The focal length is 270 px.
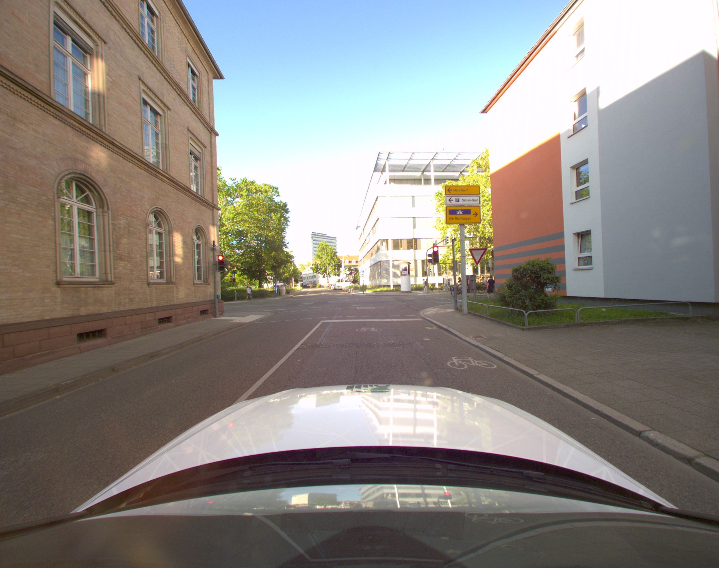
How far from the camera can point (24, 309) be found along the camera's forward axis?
5653 millimetres

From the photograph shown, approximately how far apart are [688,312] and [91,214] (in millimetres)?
17236

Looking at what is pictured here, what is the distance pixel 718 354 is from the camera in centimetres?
451

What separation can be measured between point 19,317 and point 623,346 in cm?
1229

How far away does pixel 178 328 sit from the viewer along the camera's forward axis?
34.2 ft

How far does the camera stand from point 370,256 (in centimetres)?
6206

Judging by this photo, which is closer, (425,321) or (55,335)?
(55,335)

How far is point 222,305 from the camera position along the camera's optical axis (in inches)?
589

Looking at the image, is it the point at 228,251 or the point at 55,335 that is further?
the point at 228,251

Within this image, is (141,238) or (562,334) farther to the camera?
(141,238)

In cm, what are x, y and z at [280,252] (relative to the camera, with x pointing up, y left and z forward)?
(493, 1401, 4483)

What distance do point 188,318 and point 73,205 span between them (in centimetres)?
583

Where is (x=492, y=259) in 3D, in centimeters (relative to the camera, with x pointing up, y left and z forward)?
(157, -888, 1864)

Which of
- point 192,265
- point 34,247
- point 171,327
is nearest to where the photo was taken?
point 34,247

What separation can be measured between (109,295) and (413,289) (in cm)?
3556

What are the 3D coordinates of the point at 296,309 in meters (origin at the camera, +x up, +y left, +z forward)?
(-1.75, 4.39, 17.40)

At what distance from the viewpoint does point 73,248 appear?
6970 millimetres

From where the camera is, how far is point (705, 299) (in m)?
7.36

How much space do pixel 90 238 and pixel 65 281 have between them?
173cm

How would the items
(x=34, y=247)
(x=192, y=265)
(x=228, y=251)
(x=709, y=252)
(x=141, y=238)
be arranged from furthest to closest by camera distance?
1. (x=228, y=251)
2. (x=192, y=265)
3. (x=141, y=238)
4. (x=709, y=252)
5. (x=34, y=247)

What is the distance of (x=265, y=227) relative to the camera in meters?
32.7

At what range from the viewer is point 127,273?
8.46 meters

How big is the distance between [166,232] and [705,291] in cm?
1767
